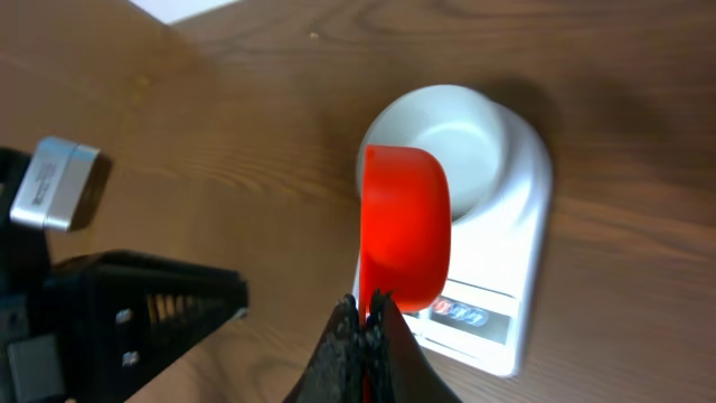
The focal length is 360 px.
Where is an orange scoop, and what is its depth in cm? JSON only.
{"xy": [406, 196], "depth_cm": 10.6}
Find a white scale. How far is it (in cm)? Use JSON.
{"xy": [471, 328], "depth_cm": 29.1}
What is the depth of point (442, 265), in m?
0.106
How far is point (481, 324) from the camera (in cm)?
28.6
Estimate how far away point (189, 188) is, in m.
0.606
